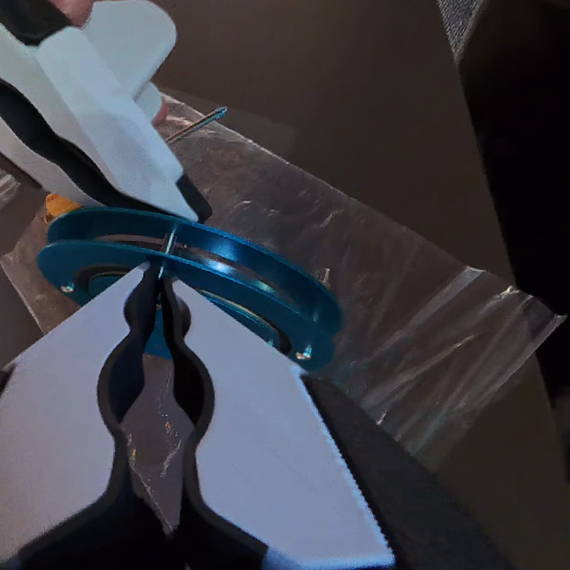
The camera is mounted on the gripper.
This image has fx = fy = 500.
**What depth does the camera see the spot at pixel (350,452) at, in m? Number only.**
0.082

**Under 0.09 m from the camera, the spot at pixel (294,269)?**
No

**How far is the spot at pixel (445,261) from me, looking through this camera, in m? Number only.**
0.231

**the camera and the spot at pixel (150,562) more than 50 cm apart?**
No

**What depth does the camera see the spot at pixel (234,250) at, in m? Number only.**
0.150

